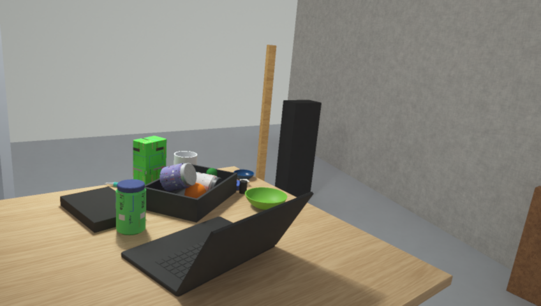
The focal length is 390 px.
### Which lies at a shorter distance from the camera: the bowl at (265, 197) or the jar at (131, 206)?
The jar.

### Tell me the distance from the viewpoint to the laptop at (217, 250).
Around 809 millimetres.

### Figure out whether pixel (126, 250) or pixel (107, 207) is nearer the camera.
Pixel (126, 250).

### Which sits further from the lens, pixel (196, 240) or pixel (73, 289)?
Pixel (196, 240).

### In three-dimensional space, how far apart are the laptop at (217, 250) and the bowl at (265, 197)?
Around 616 millimetres.

### What is the distance between the jar at (131, 206) and pixel (107, 207), measured point to point?
Around 159 millimetres.

### Estimate the distance that separates pixel (196, 240) and pixel (73, 289).
Around 323 millimetres.

### Pixel (214, 226) and pixel (251, 199): distance?
Around 191 millimetres.

